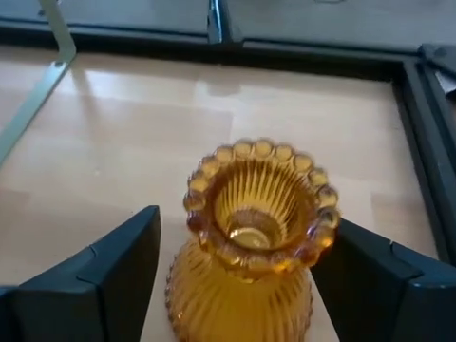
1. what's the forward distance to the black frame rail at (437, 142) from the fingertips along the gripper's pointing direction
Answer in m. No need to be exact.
Approx. 0.08 meters
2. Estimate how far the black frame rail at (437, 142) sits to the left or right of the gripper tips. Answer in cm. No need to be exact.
Right: 13 centimeters
